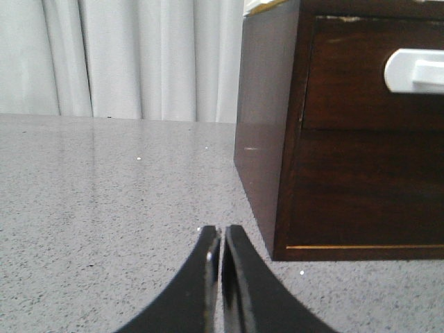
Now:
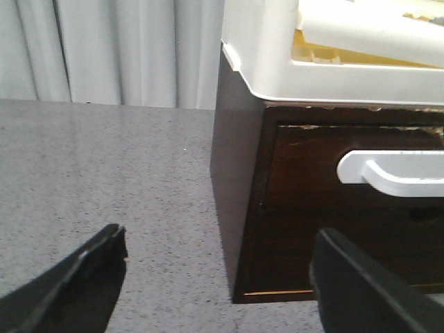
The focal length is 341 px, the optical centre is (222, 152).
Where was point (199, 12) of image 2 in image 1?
[218, 24]
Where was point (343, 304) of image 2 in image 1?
on the gripper
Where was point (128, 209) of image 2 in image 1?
[149, 187]
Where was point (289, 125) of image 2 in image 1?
[328, 16]
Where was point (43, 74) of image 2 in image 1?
[67, 89]
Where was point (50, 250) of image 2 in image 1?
[65, 216]
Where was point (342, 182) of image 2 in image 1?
[391, 90]
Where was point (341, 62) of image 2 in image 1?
out of view
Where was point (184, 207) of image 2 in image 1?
[209, 186]
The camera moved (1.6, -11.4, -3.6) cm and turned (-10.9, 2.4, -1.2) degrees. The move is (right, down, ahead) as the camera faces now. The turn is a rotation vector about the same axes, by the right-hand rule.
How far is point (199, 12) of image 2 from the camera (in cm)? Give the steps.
Match in image 1: (218, 24)
Lens distortion: small
Corrected for the turn = (218, 24) rotated by (10.9, -2.4, 1.2) degrees = (206, -57)
Shift in y = -57 − 12 = -69 px
Pixels from centre = -57 − 152 = -209 px
Depth = (focal length × move down − pixels from centre × move ahead) ÷ shift = (341 × (-11.4) − (-209) × (-3.6)) ÷ (-69) = (-3887.4 − 752.4) ÷ (-69) = -4639.8 ÷ (-69) = 67.2 cm
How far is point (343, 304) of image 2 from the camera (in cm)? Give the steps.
Match in image 1: it moves with the camera, so can't triangulate
Depth ≈ 9.4 cm
